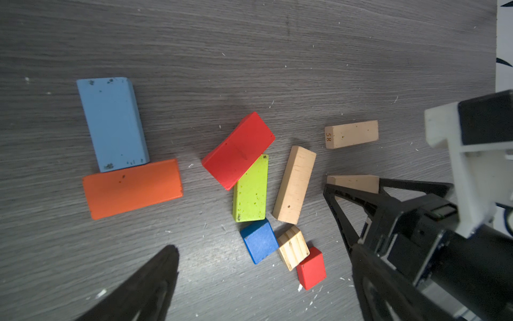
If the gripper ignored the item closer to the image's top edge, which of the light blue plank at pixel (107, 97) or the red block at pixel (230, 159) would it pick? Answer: The red block
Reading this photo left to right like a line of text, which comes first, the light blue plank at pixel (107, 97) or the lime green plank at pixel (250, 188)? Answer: The light blue plank
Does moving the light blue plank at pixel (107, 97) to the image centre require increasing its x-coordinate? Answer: Yes
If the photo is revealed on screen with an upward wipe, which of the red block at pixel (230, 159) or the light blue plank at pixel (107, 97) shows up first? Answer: The red block
